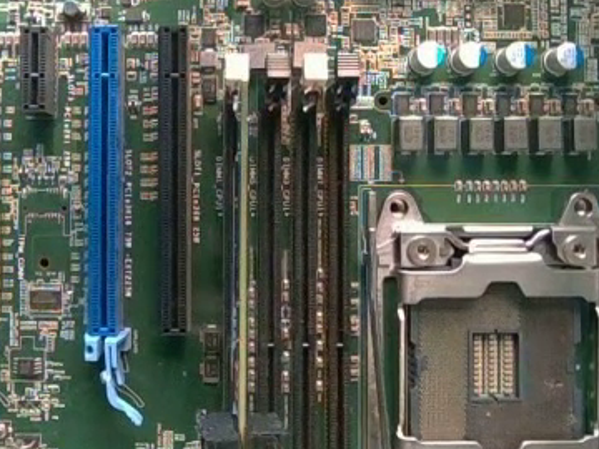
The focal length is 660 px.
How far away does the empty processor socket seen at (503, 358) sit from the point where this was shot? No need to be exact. 208 mm
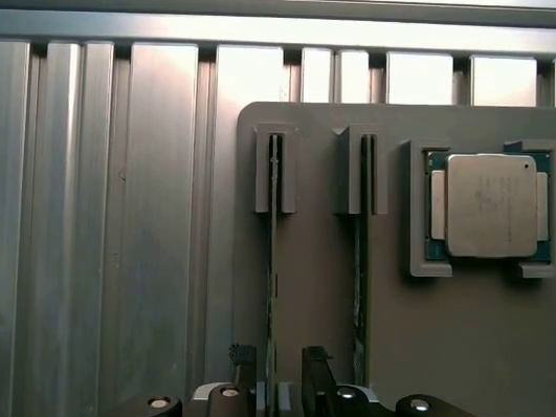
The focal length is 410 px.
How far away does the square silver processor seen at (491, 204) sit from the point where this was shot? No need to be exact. 172 mm
